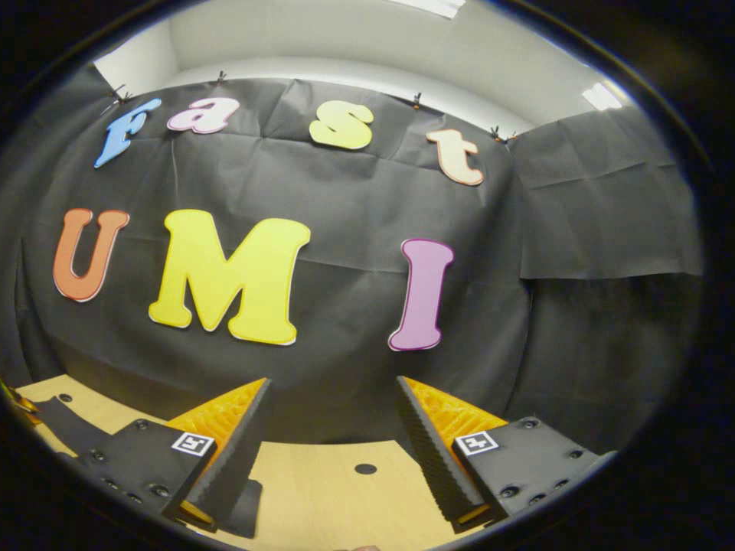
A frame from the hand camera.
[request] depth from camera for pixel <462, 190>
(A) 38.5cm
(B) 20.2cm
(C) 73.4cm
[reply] C
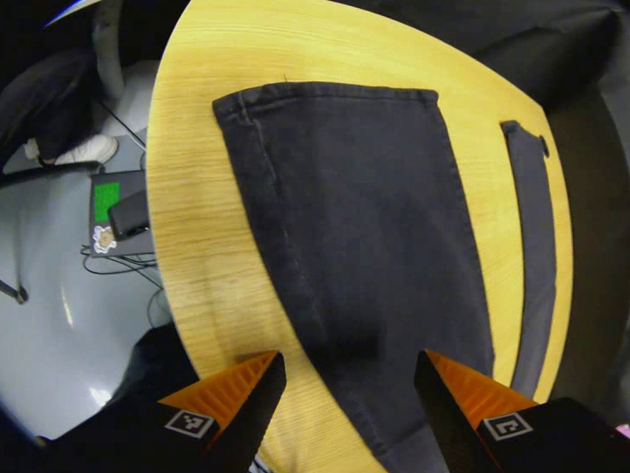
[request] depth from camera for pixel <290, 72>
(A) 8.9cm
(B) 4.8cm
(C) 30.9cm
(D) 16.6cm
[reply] D
